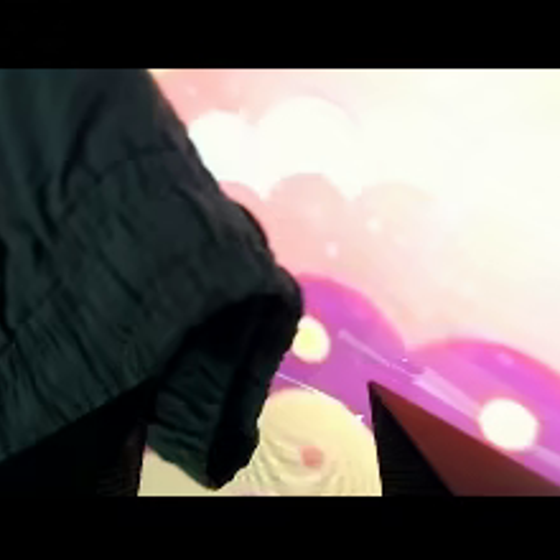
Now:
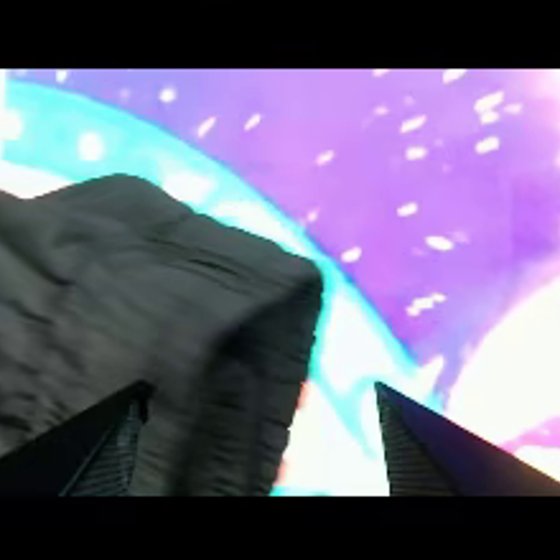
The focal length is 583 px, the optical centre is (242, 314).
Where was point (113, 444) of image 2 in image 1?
on the gripper
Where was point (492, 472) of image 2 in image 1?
on the gripper
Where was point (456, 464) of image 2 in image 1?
on the gripper
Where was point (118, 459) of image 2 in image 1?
on the gripper
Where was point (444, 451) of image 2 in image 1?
on the gripper
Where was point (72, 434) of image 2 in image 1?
on the gripper
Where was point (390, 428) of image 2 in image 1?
on the gripper
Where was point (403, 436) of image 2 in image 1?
on the gripper
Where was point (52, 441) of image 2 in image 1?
on the gripper
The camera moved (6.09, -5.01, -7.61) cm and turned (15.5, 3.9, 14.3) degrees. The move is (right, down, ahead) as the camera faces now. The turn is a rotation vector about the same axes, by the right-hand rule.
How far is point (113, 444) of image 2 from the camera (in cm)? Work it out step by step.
Same point in image 1: it moves with the camera, so can't triangulate
Depth by eye ≈ 16.1 cm
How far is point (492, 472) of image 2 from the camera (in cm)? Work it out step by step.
Same point in image 1: it moves with the camera, so can't triangulate
Depth by eye ≈ 13.2 cm
